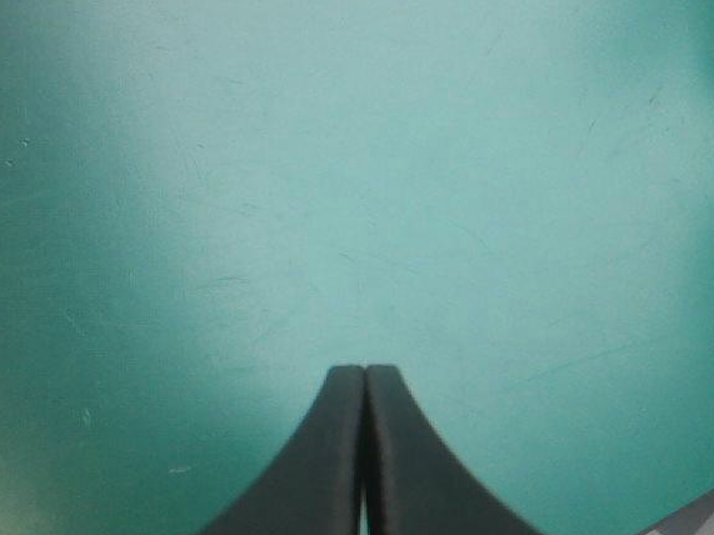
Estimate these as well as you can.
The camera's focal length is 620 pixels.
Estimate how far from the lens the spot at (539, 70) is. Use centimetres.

39.2 cm.

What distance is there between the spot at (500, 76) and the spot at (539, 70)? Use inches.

1.1 in.

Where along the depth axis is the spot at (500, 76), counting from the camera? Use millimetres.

385 mm.

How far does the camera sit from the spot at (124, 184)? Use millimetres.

331 mm.

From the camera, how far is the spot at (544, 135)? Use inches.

15.0 in.

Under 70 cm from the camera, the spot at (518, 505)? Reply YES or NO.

YES.

